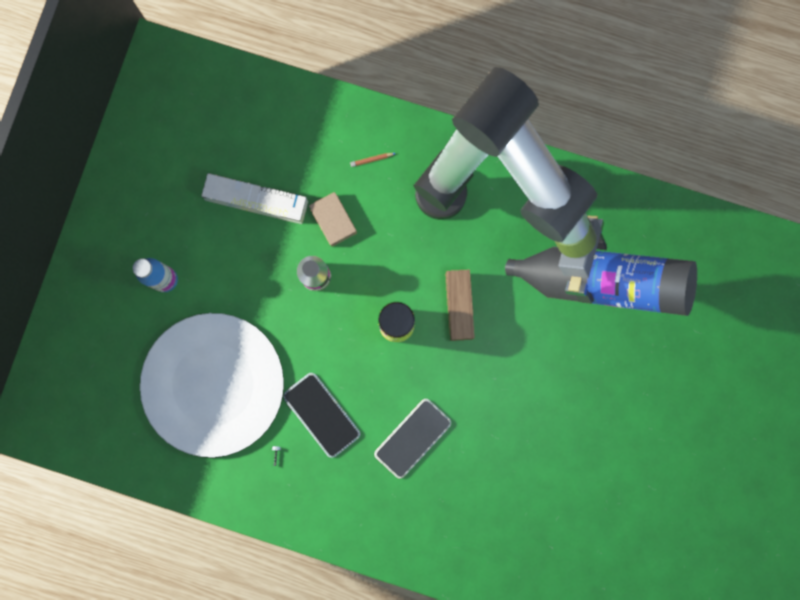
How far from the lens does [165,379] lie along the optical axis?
1.738 meters

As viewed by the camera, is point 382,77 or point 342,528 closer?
point 342,528

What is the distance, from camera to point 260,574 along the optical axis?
2.362 meters

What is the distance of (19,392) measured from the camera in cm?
174.4

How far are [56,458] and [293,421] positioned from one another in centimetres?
45.2

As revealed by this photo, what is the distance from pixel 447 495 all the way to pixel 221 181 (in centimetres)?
73.2

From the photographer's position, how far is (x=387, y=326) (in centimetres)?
163.3

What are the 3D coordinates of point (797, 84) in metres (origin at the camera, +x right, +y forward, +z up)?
(1.082, 2.497, 0.587)

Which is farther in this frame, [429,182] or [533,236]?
[533,236]

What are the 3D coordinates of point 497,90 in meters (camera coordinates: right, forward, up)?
(0.120, 1.125, 0.257)

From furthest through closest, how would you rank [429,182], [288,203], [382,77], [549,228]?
[382,77]
[288,203]
[429,182]
[549,228]

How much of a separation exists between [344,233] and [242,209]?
8.19 inches

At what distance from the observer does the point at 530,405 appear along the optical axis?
68.44 inches

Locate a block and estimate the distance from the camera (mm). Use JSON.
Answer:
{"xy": [460, 305], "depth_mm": 1710}

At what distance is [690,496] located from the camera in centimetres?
171.9

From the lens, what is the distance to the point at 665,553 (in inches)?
67.26

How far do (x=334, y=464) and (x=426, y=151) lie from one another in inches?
24.74

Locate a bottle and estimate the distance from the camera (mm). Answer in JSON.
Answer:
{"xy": [616, 280], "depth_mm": 1462}

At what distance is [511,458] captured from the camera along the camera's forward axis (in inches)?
68.03
